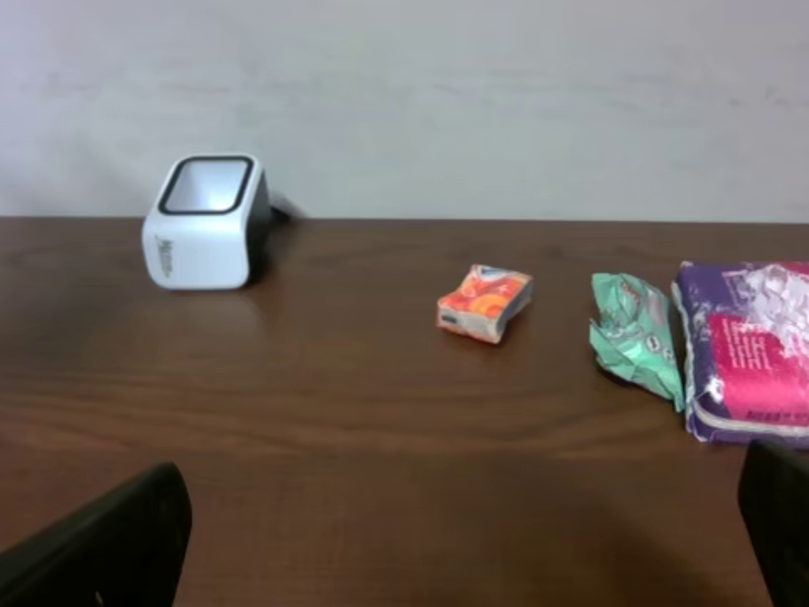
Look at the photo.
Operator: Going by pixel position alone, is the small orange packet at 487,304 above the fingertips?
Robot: yes
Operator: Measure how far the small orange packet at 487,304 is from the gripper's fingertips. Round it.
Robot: 31 cm
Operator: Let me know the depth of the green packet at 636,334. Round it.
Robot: 36 cm
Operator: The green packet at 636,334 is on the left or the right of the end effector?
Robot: right
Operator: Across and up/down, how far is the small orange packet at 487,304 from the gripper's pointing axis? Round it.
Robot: 3 cm right, 10 cm down
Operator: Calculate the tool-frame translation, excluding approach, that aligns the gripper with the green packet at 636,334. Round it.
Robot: 12 cm right, 10 cm down
